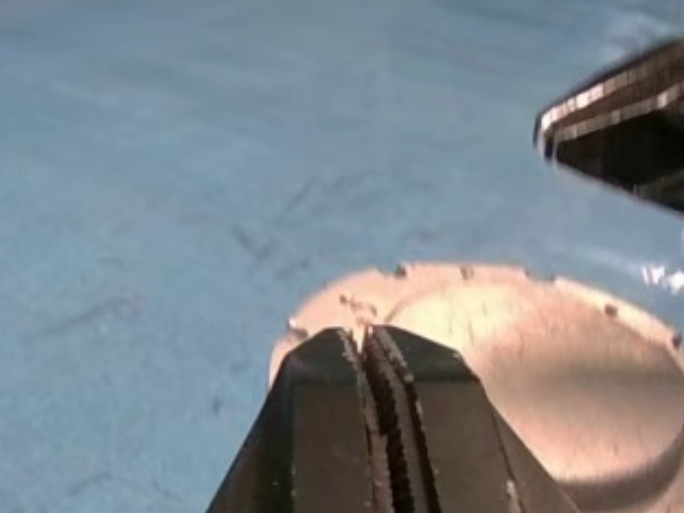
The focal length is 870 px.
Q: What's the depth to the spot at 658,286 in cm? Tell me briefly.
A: It's about 28.0 centimetres away.
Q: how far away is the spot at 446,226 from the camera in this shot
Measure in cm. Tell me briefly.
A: 30.0 centimetres or so.
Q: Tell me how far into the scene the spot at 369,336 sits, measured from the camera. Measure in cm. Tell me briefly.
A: Looks like 9.6 centimetres.
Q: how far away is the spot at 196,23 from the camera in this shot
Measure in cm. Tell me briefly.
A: Somewhere near 48.1 centimetres.
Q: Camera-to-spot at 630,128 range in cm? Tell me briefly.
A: Close to 15.0 centimetres.
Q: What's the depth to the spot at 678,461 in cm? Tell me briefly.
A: I'd say 15.1 centimetres.
